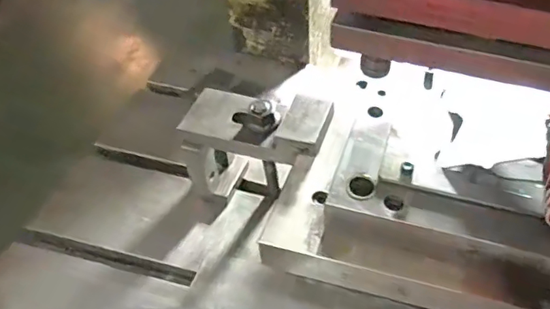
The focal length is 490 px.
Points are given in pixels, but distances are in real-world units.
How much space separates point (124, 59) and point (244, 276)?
71.61 inches

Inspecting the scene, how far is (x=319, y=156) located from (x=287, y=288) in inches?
6.82

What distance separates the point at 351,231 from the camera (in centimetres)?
50.5

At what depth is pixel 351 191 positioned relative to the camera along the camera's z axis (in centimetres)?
48.0

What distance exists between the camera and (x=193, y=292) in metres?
0.64

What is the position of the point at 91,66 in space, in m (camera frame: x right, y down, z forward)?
(-0.819, -0.402, 2.421)

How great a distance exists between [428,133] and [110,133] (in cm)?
74.1

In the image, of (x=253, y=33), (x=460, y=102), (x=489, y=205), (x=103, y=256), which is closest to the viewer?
(x=489, y=205)

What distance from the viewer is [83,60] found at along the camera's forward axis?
7.950ft

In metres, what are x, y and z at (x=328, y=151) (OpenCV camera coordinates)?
(0.065, -0.004, 0.581)

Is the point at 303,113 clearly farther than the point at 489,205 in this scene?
Yes

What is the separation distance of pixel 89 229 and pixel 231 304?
0.797 ft

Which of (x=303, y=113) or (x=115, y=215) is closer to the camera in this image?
(x=303, y=113)

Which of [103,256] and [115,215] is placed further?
[115,215]

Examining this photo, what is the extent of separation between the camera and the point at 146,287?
2.139ft

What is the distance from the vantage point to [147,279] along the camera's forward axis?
65.9cm

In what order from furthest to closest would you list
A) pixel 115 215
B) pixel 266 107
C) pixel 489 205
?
pixel 115 215
pixel 266 107
pixel 489 205

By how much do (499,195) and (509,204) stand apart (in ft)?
0.05

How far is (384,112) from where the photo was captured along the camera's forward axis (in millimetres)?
550

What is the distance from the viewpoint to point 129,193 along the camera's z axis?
0.76 metres

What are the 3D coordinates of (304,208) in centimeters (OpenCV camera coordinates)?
(3.3, 5.8, 53.0)

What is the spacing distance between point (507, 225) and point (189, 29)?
2.43 metres

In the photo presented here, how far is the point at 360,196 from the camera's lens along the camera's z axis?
476 millimetres
